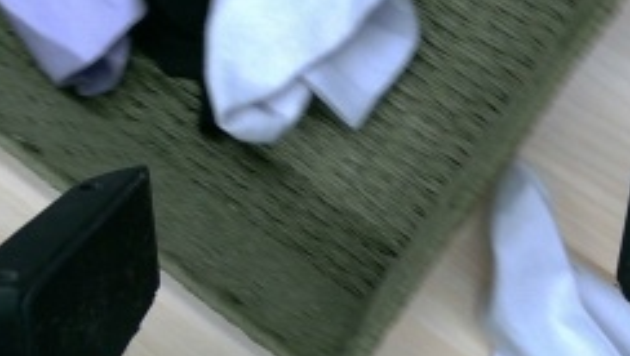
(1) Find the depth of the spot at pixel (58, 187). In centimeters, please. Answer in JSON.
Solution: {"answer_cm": 22.8}
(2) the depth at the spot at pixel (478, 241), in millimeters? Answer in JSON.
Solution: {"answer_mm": 315}
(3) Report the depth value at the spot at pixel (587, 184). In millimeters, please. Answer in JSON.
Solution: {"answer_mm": 305}
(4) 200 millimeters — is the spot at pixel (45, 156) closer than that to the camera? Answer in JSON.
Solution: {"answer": false}
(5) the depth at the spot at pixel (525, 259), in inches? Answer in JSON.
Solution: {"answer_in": 11.8}
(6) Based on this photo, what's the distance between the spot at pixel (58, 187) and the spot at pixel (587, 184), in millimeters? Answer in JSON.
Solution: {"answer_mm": 265}
